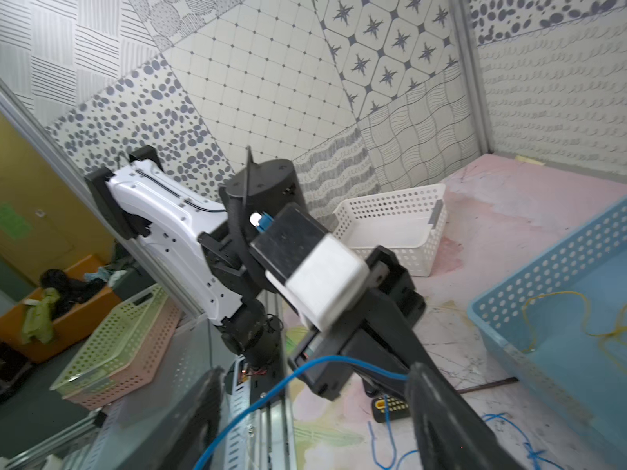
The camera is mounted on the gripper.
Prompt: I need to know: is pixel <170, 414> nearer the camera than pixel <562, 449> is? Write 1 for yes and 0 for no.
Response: 1

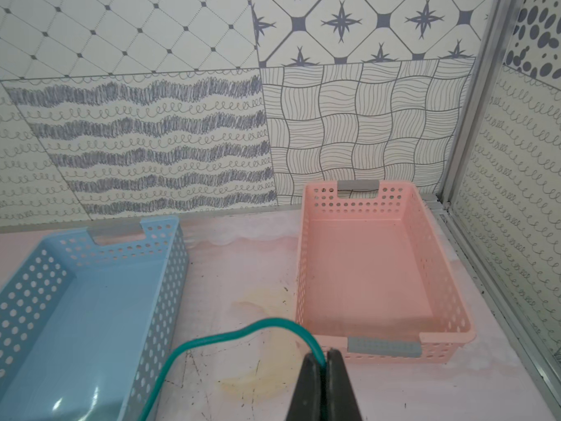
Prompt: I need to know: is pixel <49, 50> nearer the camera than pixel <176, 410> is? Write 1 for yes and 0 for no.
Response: 0

